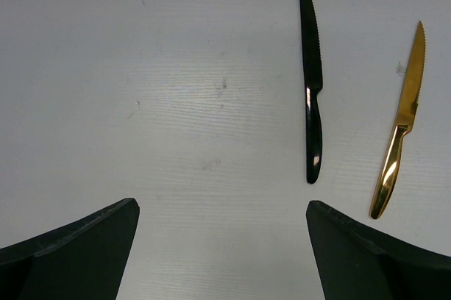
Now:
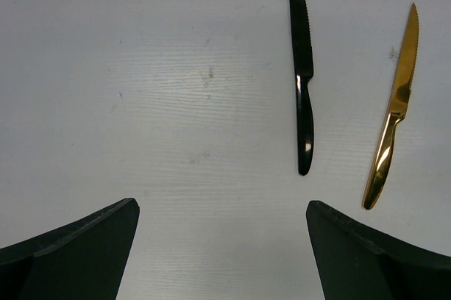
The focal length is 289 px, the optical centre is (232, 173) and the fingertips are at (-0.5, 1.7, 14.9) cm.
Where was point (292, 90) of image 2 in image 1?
[302, 101]
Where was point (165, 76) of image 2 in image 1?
[180, 86]
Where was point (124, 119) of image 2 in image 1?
[140, 126]
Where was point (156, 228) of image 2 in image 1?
[167, 231]
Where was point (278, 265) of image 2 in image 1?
[285, 271]
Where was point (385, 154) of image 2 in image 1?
[392, 166]
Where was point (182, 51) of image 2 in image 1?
[197, 63]
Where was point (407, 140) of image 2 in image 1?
[415, 152]
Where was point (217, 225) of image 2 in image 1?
[226, 230]
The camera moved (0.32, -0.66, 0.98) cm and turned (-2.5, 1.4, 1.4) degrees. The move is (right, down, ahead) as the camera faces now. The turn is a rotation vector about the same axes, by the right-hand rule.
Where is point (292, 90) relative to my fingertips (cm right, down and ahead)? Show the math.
Same point in image 1: (302, 101)
Lens distortion: small
With the camera's turn undone = (302, 101) rotated by (2.5, -1.4, -1.4) degrees = (293, 86)
Parallax in y = 86 - 90 = -4 px, too small to triangulate
Estimated depth ≈ 29.7 cm
Right of the camera = (x - centre x) × depth / focal length = (292 - 232) × 29.7 / 289 = 6.2 cm
Down from the camera = (y - centre y) × depth / focal length = (90 - 173) × 29.7 / 289 = -8.5 cm
From the fingertips = (right, down, depth) - fingertips = (6.2, -8.5, 29.7) - (-0.5, 1.7, 14.9) = (6.7, -10.2, 14.8) cm
Would the fingertips close on that exact spot? no
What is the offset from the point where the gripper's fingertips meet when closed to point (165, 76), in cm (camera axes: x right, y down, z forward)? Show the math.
Same point in image 1: (180, 86)
Lens distortion: small
With the camera's turn undone = (180, 86) rotated by (2.5, -1.4, -1.4) degrees = (170, 73)
Parallax in x = 170 - 165 = 5 px, too small to triangulate
Estimated depth ≈ 29.6 cm
Right of the camera = (x - centre x) × depth / focal length = (165 - 232) × 29.6 / 289 = -6.9 cm
Down from the camera = (y - centre y) × depth / focal length = (76 - 173) × 29.6 / 289 = -9.9 cm
From the fingertips = (right, down, depth) - fingertips = (-6.9, -9.9, 29.6) - (-0.5, 1.7, 14.9) = (-6.4, -11.6, 14.7) cm
Would the fingertips close on that exact spot? no
